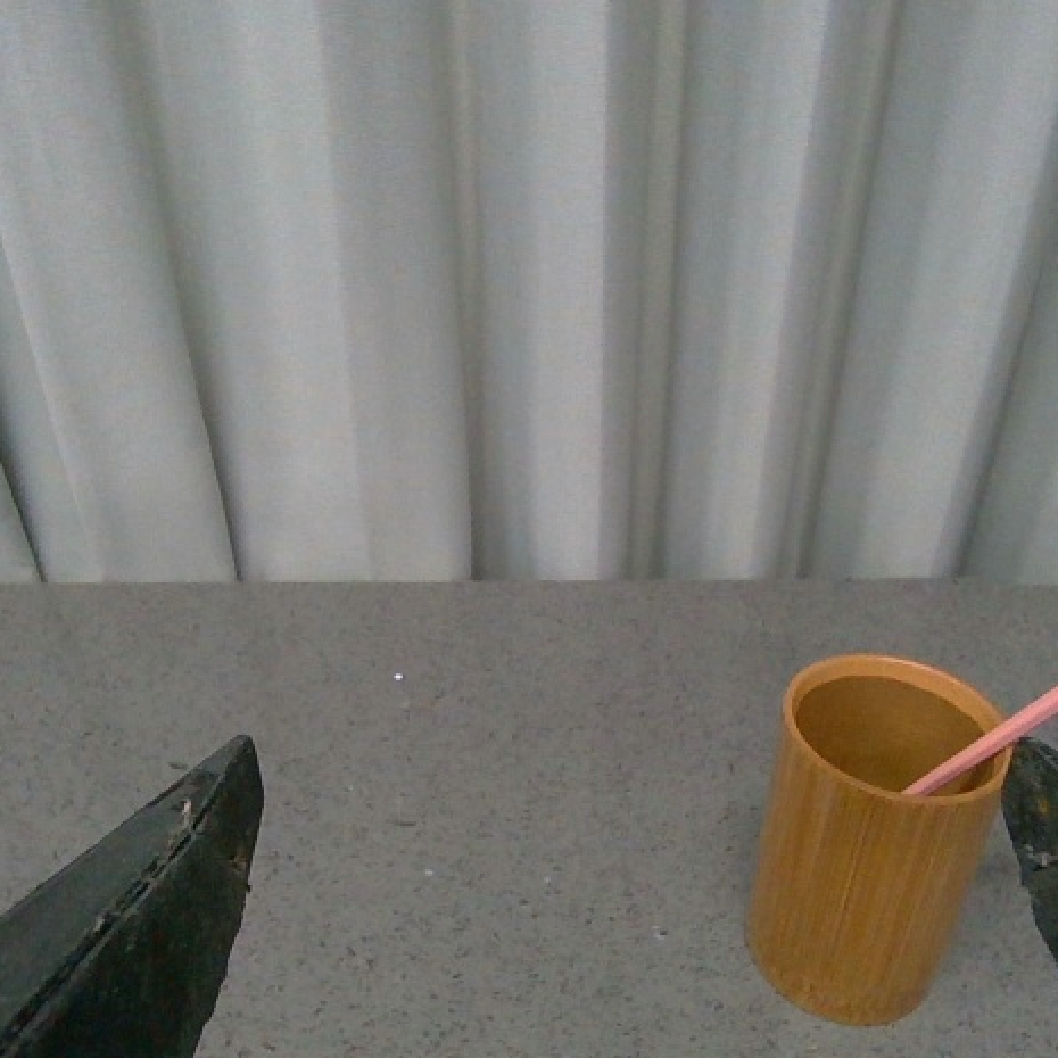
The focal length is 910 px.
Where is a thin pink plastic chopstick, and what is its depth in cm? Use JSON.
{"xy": [986, 740], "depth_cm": 32.4}
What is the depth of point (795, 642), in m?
0.599
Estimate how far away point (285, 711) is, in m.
0.536
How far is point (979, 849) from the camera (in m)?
0.328
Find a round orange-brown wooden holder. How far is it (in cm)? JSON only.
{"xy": [865, 865], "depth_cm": 32.5}
